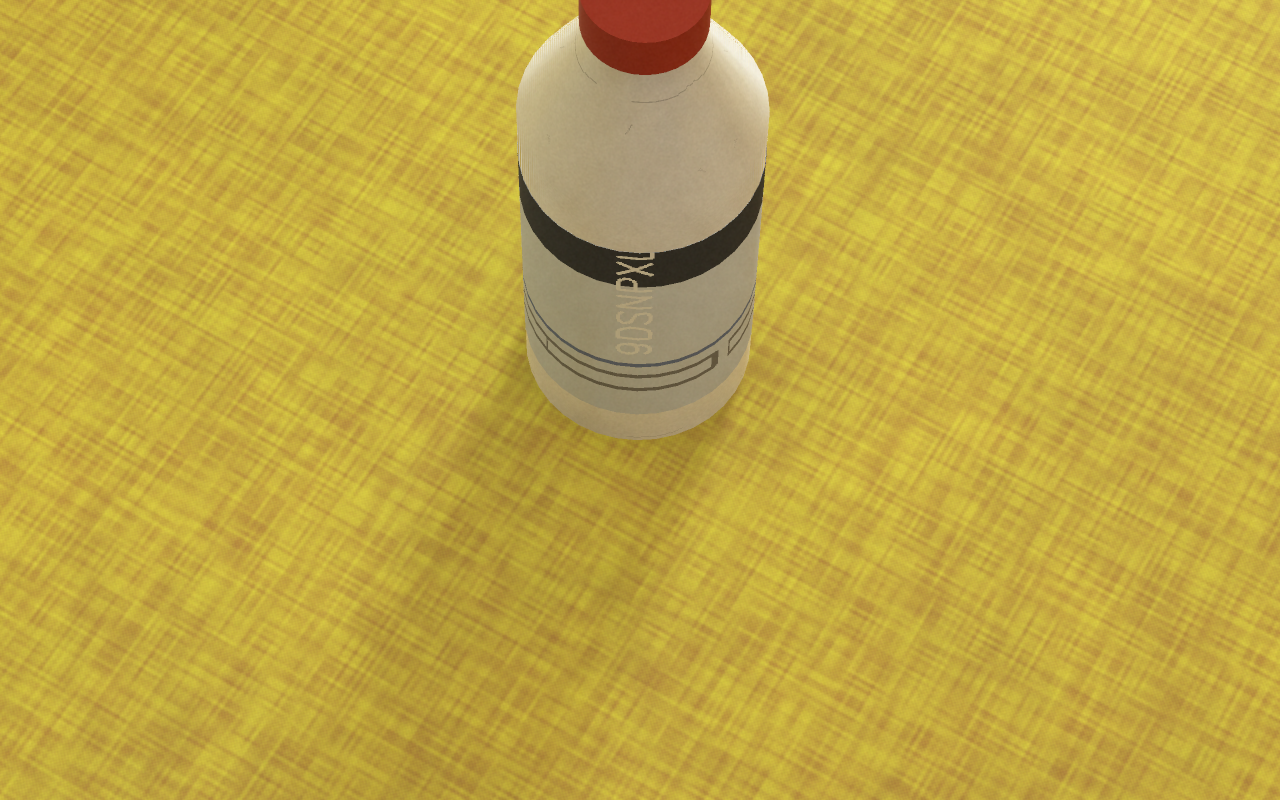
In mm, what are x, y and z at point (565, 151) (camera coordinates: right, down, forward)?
(-17, -58, 762)

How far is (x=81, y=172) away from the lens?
2.961ft

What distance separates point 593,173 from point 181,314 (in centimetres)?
16.9

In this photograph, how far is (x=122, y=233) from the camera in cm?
89.4

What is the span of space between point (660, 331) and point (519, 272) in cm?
8.6

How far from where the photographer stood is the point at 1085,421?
870mm

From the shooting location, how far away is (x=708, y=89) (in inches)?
29.64

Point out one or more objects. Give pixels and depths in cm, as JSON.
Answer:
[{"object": "bottle", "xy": [640, 214], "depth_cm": 76.4}]

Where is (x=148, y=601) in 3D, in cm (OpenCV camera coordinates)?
(-12.7, 5.2, 84.3)

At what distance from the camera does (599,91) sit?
2.456 feet

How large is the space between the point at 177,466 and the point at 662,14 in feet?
0.687

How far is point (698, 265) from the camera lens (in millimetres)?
790

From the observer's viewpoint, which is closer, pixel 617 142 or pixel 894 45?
pixel 617 142

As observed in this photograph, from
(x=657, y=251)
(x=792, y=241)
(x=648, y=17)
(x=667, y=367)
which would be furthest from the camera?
(x=792, y=241)

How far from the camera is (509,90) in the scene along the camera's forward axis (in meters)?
0.916

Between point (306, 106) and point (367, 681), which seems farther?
point (306, 106)

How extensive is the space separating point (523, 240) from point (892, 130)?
5.52 inches

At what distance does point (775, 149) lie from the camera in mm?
908
